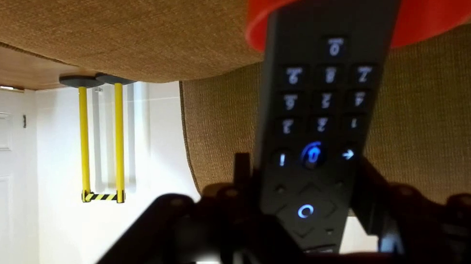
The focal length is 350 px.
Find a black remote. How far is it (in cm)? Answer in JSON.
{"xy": [330, 31], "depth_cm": 12.0}
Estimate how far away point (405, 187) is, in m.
0.128
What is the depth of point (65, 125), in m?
3.125
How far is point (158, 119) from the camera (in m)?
2.713
